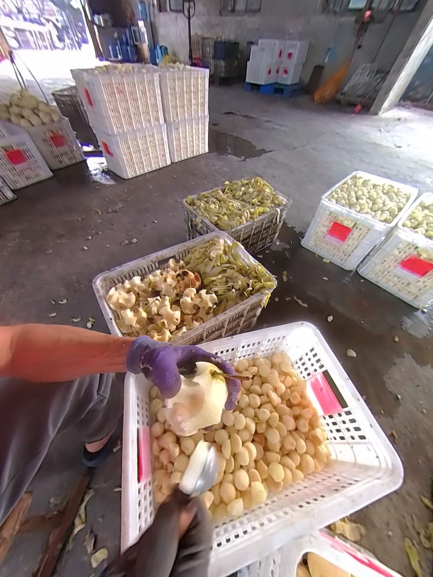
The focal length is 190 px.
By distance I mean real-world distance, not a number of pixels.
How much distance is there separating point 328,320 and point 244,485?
729 mm

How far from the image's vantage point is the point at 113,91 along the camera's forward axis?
129.2cm

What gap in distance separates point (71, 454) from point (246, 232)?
104.8 centimetres

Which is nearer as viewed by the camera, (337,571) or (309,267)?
(337,571)

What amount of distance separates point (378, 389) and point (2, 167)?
8.772 ft

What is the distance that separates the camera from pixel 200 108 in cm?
172.6

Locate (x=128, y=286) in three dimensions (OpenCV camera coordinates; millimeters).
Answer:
(-298, -7, 655)

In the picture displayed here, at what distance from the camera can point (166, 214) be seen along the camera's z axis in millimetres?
1361

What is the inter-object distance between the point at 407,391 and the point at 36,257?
1.822 meters

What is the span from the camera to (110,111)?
1357mm

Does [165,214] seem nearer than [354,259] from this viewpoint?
No

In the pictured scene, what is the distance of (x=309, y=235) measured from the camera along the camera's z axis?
1.167 metres

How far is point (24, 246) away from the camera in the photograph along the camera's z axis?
110.5 centimetres

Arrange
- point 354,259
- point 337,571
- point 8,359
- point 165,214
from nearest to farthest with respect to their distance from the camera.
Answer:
point 8,359
point 337,571
point 354,259
point 165,214

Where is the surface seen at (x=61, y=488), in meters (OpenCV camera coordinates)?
(-0.431, 0.557, 0.540)

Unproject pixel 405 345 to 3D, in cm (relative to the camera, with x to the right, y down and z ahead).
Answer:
(84.3, 25.4, 86.4)

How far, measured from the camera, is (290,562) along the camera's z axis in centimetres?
30.6

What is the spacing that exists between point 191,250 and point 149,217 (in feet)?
2.509

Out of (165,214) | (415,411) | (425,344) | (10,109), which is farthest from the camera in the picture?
(10,109)

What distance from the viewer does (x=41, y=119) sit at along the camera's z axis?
5.144 ft

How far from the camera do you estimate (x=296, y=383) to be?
2.086 ft

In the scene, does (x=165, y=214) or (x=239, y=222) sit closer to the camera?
(x=239, y=222)

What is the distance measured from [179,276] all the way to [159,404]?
0.396 meters
